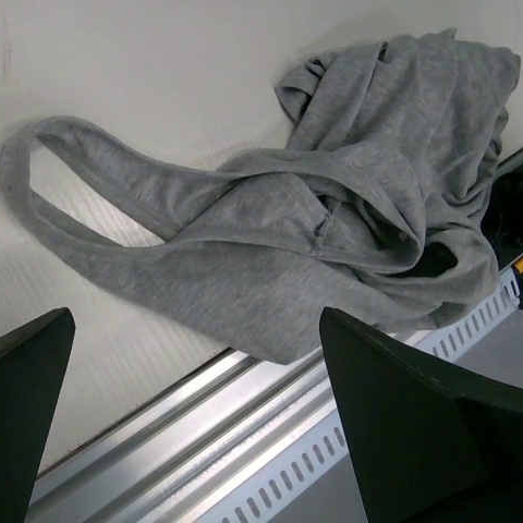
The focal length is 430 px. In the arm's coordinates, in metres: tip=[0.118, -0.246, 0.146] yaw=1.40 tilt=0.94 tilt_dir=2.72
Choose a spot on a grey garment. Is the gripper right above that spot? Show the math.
Grey garment: pixel (355, 220)
Where the gripper would land: (129, 297)
Gap right in the image ≈ 0.163 m
Gap up in the image ≈ 0.056 m
Image right, in the arm's axes = (cos(yaw), sin(yaw)) = (cos(1.40), sin(1.40)) = (0.170, 0.985)
Image up, in the arm's axes = (-sin(yaw), cos(yaw)) = (-0.985, 0.170)
Move = gap right × image right + gap up × image up = 0.163 × (0.170, 0.985) + 0.056 × (-0.985, 0.170) = (-0.027, 0.170) m
Goal = tip + move = (0.118, -0.246) + (-0.027, 0.170) = (0.091, -0.076) m
Distance to move = √((-0.027)² + 0.170²) = 0.172 m
Lined up (within 0.02 m)? 0.172 ≥ 0.02, so no
